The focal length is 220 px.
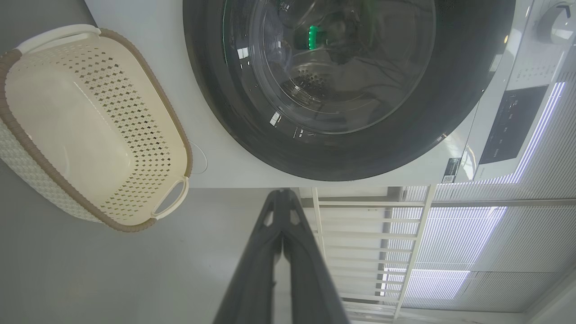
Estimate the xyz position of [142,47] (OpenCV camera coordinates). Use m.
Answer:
(-0.264, -0.203, 0.385)

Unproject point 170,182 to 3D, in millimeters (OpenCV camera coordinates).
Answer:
(-239, 50, 444)

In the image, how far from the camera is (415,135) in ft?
1.18

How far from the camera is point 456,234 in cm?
174.1

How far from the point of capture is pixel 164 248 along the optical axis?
0.53 meters

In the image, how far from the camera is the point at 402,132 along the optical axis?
0.37 metres

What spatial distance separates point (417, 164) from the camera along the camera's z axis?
0.43 meters

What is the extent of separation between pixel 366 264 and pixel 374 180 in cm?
191.0

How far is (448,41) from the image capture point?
298 millimetres

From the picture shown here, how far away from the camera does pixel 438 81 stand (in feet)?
1.06

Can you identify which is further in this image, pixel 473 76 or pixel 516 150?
pixel 516 150

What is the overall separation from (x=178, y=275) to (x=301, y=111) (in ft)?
1.75

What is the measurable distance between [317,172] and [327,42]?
0.23 metres

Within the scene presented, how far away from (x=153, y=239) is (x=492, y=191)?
6.500 ft

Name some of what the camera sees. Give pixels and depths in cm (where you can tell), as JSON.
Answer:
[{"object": "white railing", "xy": [360, 234], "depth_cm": 179.7}, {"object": "door", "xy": [216, 99], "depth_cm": 37.4}, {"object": "basket", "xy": [27, 139]}]

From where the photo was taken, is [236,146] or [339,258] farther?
[339,258]

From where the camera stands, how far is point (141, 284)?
462 mm

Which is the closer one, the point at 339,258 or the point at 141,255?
the point at 141,255
